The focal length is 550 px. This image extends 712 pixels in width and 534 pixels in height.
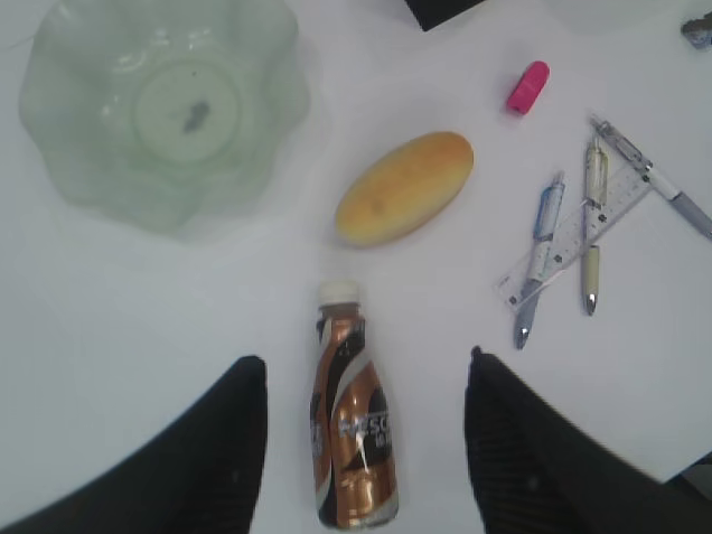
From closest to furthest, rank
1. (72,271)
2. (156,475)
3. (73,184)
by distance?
(156,475), (73,184), (72,271)

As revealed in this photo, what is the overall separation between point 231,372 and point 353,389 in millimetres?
286

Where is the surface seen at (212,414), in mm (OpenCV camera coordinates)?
(-24, 24, 92)

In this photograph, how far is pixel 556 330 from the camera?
43.9 cm

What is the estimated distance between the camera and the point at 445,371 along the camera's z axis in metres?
0.434

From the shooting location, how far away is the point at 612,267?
44.7cm

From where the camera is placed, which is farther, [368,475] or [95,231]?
[95,231]

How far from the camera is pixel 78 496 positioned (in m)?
0.071

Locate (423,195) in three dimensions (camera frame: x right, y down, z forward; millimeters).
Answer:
(49, -52, 396)

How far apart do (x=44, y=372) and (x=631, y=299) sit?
1.526 ft

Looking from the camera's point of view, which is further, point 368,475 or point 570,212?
point 570,212

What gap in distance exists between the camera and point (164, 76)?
467 mm

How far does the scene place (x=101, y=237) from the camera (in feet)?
1.475

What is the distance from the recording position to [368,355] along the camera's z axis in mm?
408

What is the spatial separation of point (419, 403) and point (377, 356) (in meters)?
0.048

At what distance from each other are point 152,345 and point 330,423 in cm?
16.0

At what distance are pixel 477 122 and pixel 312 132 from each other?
140 millimetres

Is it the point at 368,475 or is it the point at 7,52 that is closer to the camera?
the point at 368,475

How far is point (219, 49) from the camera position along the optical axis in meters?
0.467

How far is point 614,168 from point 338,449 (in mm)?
314

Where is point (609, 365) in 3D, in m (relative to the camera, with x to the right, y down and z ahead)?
(0.198, 0.077, 0.436)

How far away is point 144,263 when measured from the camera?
0.447m

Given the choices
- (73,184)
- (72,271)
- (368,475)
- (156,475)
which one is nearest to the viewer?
(156,475)
